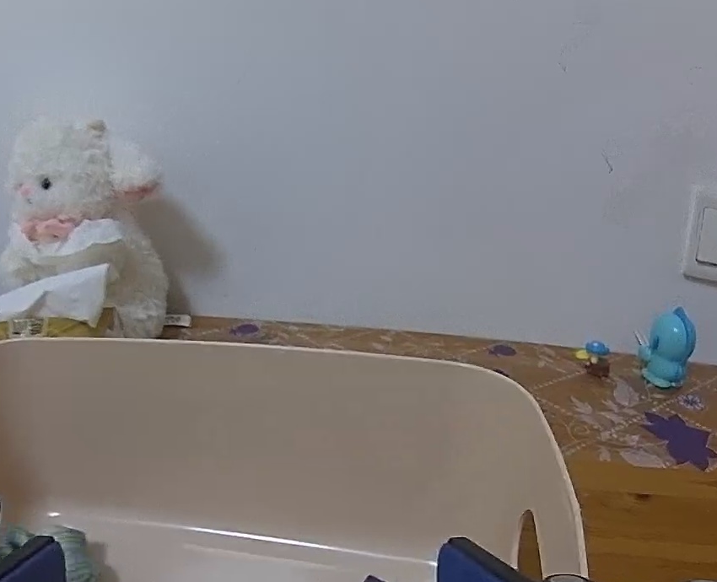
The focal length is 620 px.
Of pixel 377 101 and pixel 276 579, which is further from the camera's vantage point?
pixel 377 101

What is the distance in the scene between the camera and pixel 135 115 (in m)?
0.58

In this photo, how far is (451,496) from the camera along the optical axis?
30.3 centimetres

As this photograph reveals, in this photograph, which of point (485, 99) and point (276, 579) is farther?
point (485, 99)

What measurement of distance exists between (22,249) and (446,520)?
0.43 m

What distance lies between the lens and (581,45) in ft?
1.68

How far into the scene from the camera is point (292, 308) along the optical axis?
0.63m

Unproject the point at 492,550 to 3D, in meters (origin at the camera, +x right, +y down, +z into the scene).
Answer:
(0.066, 0.119, 0.277)

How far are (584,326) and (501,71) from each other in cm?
25.0

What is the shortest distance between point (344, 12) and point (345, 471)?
0.41 meters

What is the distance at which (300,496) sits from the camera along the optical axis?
0.32m

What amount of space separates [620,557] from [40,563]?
0.33 metres

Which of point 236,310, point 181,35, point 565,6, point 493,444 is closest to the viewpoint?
point 493,444

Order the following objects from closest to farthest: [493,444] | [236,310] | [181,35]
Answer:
[493,444]
[181,35]
[236,310]

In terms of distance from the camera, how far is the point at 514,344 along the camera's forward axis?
601 millimetres

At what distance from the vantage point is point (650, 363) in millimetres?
539

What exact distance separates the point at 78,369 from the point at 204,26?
37.7 centimetres

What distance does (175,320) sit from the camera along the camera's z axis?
0.62m

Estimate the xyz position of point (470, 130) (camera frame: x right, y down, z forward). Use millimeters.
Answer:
(102, -145, 552)

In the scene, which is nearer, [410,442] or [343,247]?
[410,442]

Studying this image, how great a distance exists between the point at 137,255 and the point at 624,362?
465 mm

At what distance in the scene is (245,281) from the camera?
2.062 ft

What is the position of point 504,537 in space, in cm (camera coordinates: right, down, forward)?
(6.8, 10.8, 26.5)
